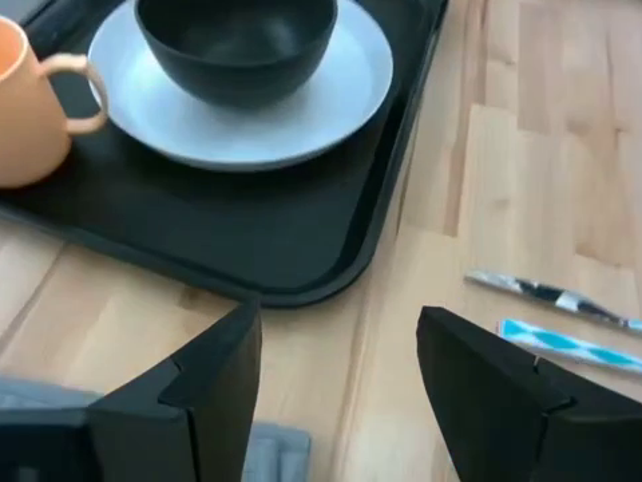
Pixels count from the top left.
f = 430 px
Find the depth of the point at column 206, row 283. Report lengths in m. 0.285 meters
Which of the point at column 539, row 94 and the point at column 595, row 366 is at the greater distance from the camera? The point at column 539, row 94
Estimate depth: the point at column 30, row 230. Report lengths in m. 0.302 meters
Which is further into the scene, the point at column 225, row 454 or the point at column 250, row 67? The point at column 250, row 67
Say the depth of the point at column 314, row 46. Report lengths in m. 0.310 meters
